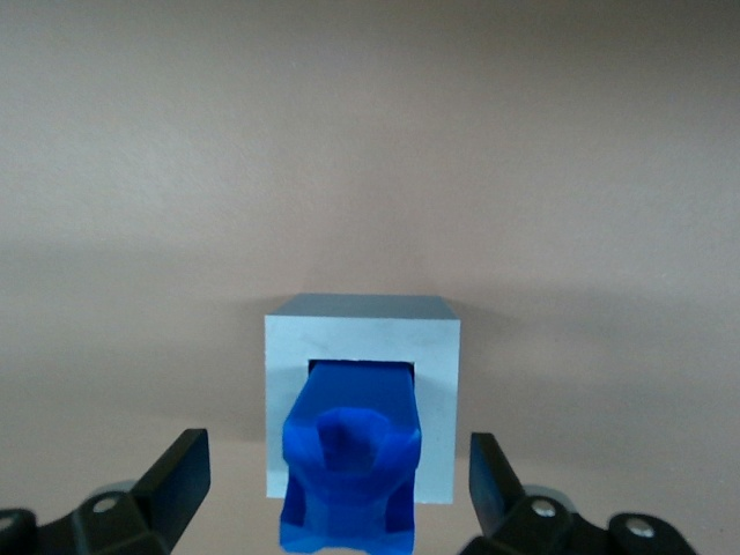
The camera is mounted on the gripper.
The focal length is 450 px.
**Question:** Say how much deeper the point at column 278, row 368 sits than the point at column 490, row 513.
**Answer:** 3.6 inches

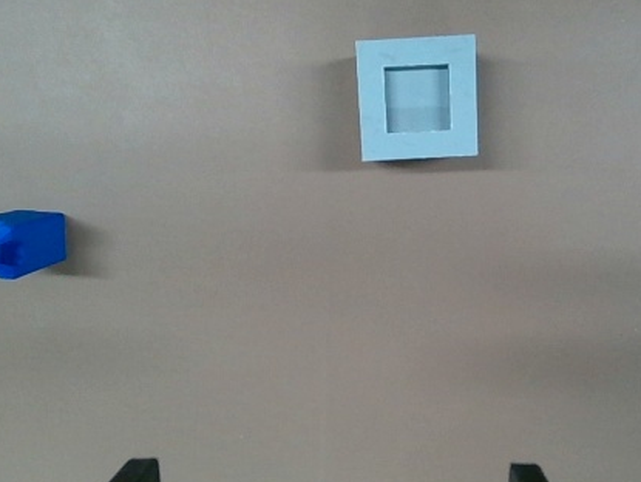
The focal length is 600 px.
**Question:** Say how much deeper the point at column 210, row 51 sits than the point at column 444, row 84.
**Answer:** 3.3 inches

